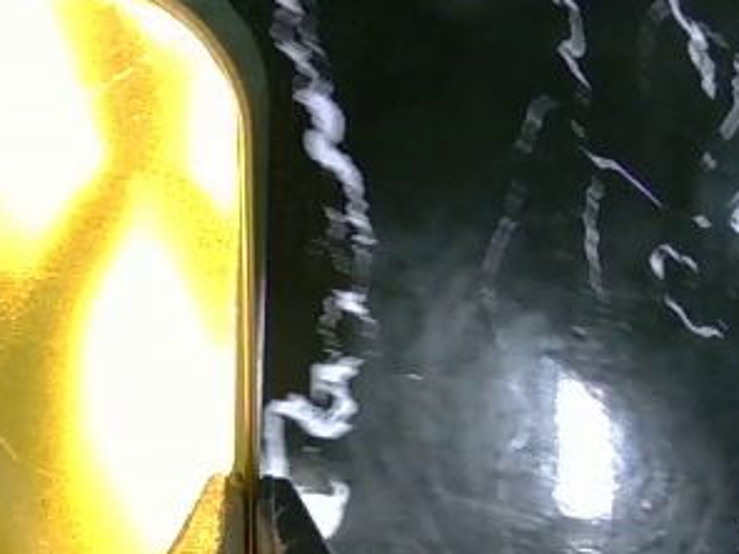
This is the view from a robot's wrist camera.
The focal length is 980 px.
camera depth of the point at (26, 363):
17 centimetres
depth to the point at (128, 213):
16 centimetres
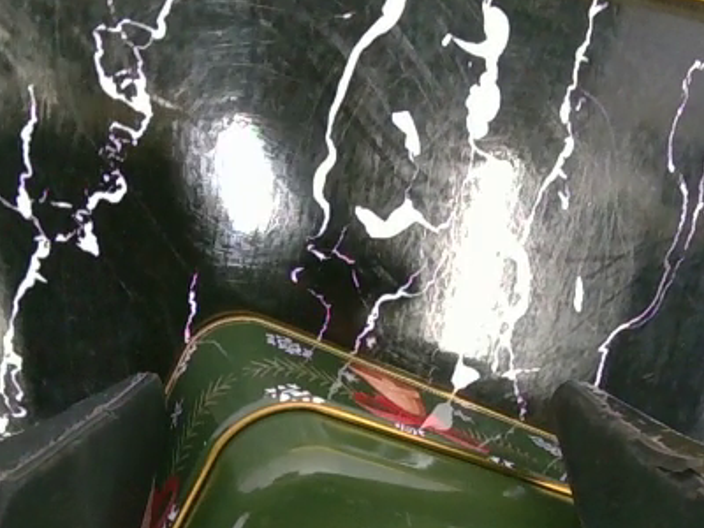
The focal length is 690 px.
camera depth of the point at (585, 520):
12 centimetres
depth to the point at (586, 219):
18 centimetres
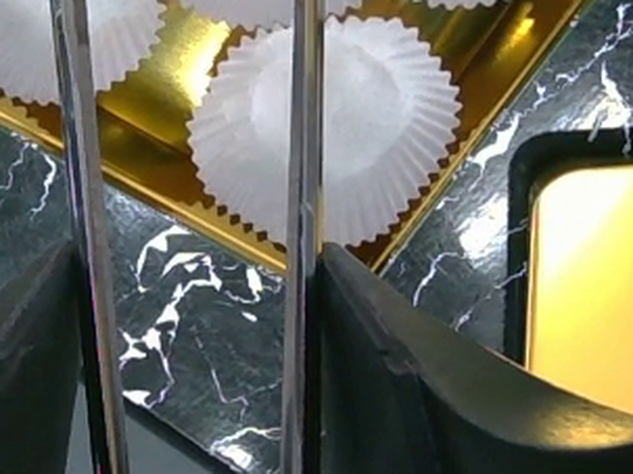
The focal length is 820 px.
camera depth of the point at (205, 63):
27 centimetres
depth to the point at (379, 445):
10 centimetres
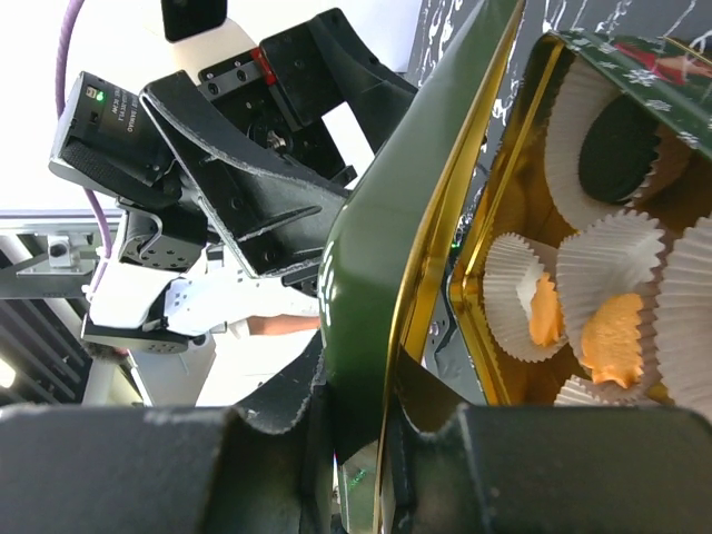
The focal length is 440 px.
camera depth of the point at (223, 292):
48 centimetres
depth to the point at (648, 345):
16 centimetres
